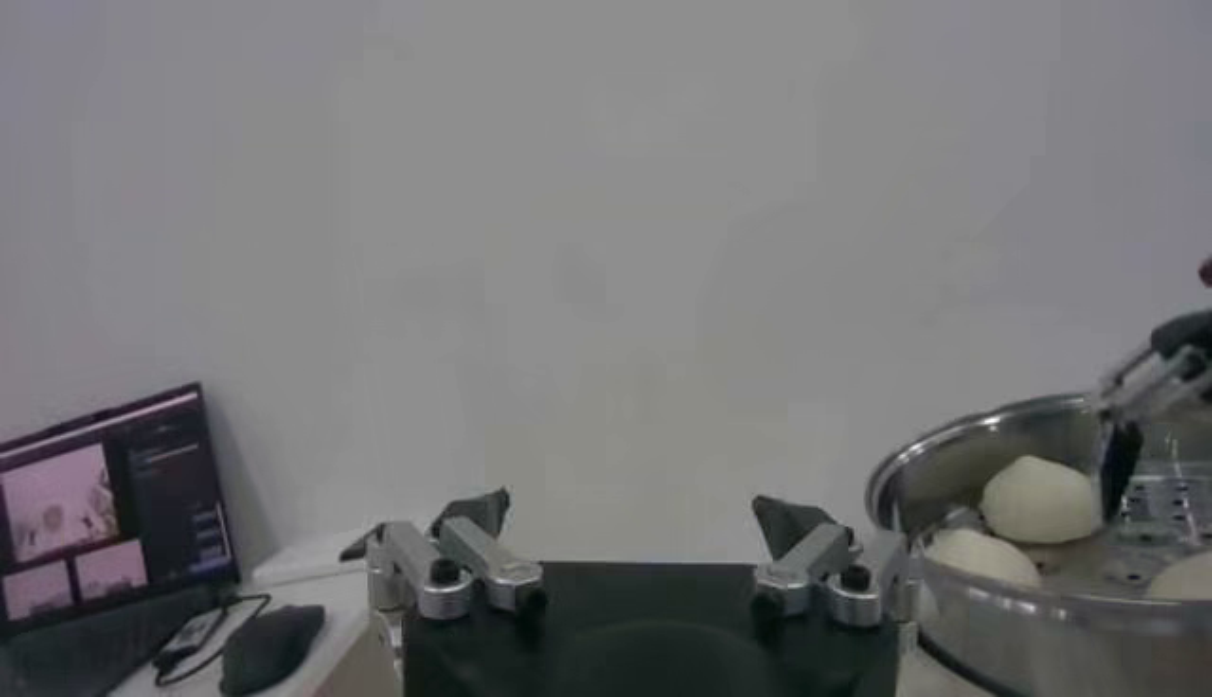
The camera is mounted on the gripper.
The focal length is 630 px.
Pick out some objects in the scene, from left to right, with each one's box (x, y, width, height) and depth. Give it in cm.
1. black computer mouse: [220, 606, 106, 91]; 49.9 cm
2. metal steamer pot: [865, 396, 347, 301]; 29.0 cm
3. white steamed bun: [926, 528, 114, 59]; 39.7 cm
4. white steamed bun: [981, 456, 121, 88]; 45.7 cm

